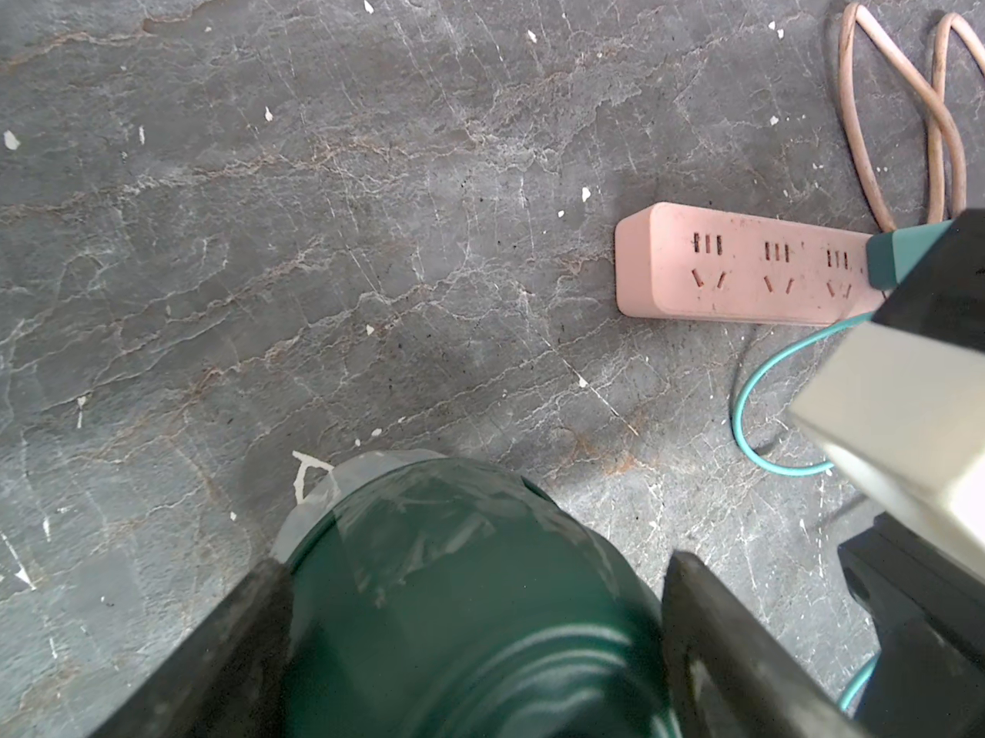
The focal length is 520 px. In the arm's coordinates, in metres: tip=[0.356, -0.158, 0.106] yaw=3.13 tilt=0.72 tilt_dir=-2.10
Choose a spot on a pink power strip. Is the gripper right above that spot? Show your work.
Pink power strip: at (736, 268)
Going straight down, the gripper lands at: (475, 592)
Error right in the picture ≈ 0.151 m
Error up in the picture ≈ 0.080 m
Picture right, in the arm's axes = (cos(yaw), sin(yaw)) = (cos(3.13), sin(3.13)) = (-1.000, 0.012)
Picture up, in the arm's axes = (-sin(yaw), cos(yaw)) = (-0.012, -1.000)
Move = error right * picture right + error up * picture up = 0.151 * (-1.000, 0.012) + 0.080 * (-0.012, -1.000) = (-0.152, -0.078) m
New position = tip + move = (0.356, -0.158) + (-0.152, -0.078) = (0.204, -0.236) m
Length of the move = sqrt((-0.152)^2 + (-0.078)^2) = 0.171 m
Lined up (within 0.02 m)? 0.171 >= 0.02, so no
